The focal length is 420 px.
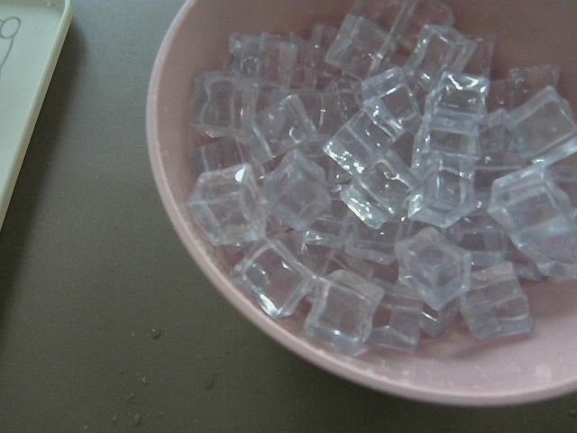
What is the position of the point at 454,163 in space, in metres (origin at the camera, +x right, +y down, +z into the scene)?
(0.072, -0.024, 0.182)

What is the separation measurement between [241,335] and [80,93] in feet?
0.591

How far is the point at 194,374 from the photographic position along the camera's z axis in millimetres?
206

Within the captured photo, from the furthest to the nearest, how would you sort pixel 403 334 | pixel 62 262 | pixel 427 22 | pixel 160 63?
pixel 62 262
pixel 427 22
pixel 403 334
pixel 160 63

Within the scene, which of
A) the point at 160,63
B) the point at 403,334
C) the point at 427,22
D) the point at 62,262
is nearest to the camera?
the point at 160,63

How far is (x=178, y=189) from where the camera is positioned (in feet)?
0.474

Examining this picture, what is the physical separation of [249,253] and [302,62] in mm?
96

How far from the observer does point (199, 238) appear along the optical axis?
5.24 inches

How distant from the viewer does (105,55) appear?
0.897ft

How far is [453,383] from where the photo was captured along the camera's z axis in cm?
13.2

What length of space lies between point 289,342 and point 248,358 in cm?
10.2

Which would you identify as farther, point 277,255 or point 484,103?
point 484,103

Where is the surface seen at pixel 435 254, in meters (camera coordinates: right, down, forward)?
(0.061, 0.015, 0.175)

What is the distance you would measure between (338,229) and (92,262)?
134 millimetres

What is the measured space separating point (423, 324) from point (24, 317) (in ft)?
0.634

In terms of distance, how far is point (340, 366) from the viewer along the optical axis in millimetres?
115

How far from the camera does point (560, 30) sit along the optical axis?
0.629 feet

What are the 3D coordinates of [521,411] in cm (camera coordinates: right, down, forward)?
(11.6, 9.6, 20.7)

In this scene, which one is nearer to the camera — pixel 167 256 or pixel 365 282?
pixel 365 282

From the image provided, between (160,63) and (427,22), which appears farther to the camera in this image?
(427,22)

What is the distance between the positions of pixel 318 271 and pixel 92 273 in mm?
124

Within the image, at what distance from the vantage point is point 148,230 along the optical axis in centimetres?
23.2

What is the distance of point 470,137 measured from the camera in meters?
0.184
